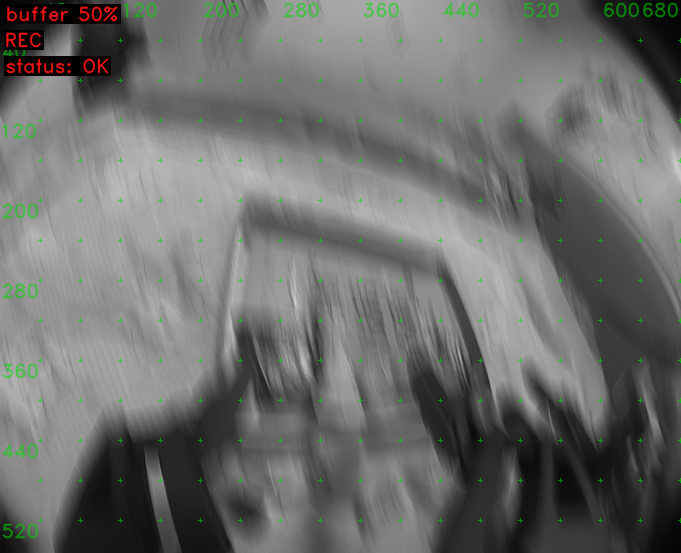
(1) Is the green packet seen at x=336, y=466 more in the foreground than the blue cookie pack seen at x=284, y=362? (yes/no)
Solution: yes
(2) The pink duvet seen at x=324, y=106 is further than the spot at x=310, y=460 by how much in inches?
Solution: 13.2 in
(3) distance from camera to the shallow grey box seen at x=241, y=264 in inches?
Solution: 9.8 in
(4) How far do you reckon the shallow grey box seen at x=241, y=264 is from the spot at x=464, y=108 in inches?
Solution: 123.2 in
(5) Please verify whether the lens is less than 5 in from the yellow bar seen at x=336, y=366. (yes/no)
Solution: no
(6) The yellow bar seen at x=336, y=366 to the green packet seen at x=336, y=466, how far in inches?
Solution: 3.0 in
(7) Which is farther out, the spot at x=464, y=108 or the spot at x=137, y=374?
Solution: the spot at x=464, y=108
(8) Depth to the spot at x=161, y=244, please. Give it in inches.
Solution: 8.8 in
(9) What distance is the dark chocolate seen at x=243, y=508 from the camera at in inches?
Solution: 4.8 in
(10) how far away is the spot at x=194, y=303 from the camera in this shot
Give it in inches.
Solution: 8.4 in
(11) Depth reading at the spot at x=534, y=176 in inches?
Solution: 48.3 in
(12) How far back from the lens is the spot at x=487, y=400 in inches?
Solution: 10.5 in
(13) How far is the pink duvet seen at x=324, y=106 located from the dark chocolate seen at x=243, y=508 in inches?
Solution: 26.6 in
